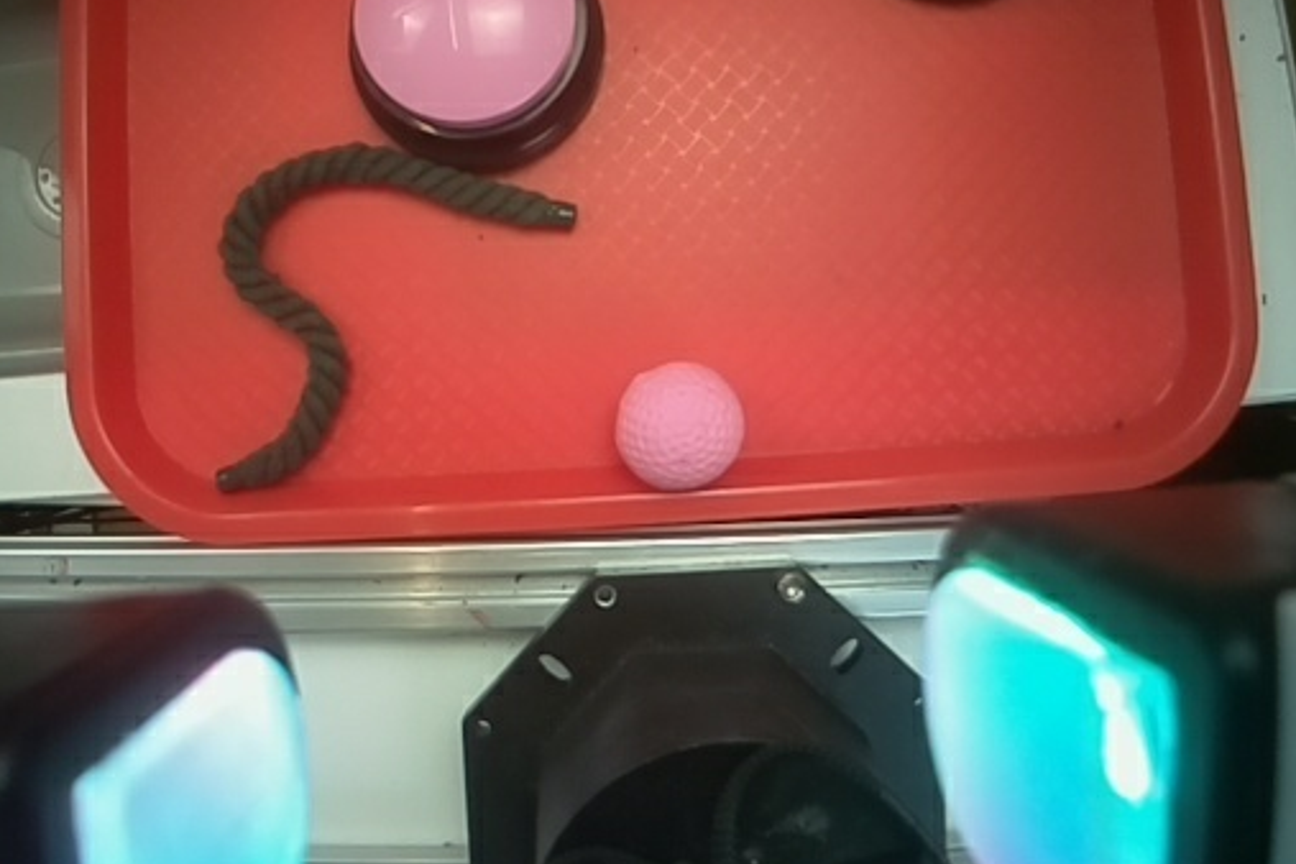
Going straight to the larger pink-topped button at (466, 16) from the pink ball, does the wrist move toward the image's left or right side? left
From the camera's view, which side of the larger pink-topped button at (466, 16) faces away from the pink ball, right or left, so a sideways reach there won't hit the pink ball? left
